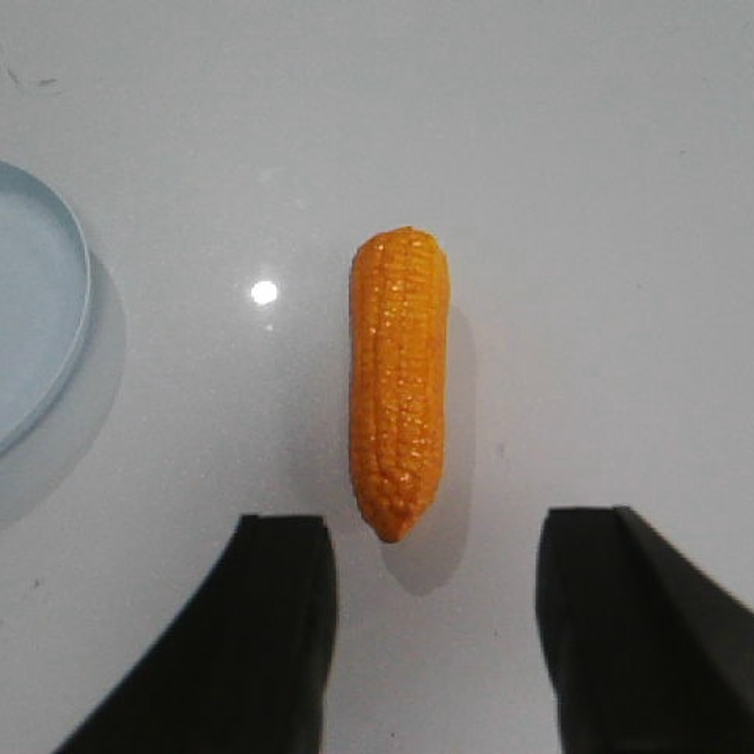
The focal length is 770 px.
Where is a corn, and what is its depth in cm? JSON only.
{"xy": [398, 382], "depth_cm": 30.9}
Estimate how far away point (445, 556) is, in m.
0.32
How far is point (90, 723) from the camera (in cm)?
7.6
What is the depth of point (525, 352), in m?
0.36
